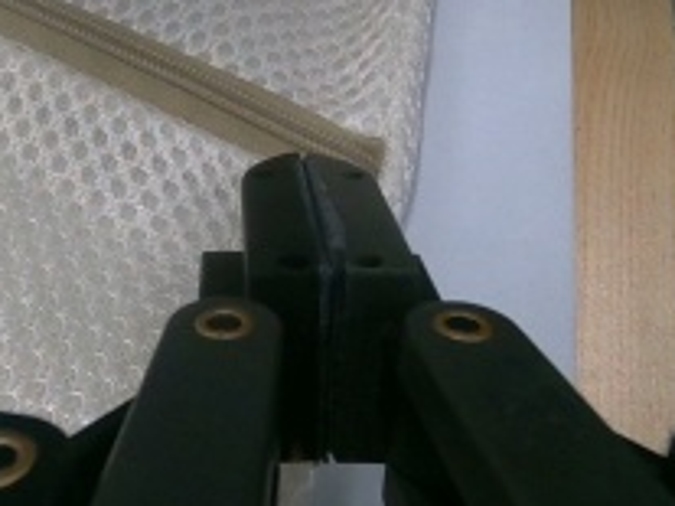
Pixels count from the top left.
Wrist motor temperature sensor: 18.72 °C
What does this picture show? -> A closed black gripper is seen from above over a white mesh fabric item with a beige zipper, beside a pale bluish surface and a strip of light wood.
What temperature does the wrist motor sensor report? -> 18.72 °C
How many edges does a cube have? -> Twelve
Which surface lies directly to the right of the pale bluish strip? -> A light wood-grain surface
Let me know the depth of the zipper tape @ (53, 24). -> 118 mm
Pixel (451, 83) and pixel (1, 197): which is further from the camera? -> pixel (451, 83)
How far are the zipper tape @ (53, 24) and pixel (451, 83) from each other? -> 74 mm
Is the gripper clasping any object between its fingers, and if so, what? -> No, its fingers are closed together with no object visible between them.
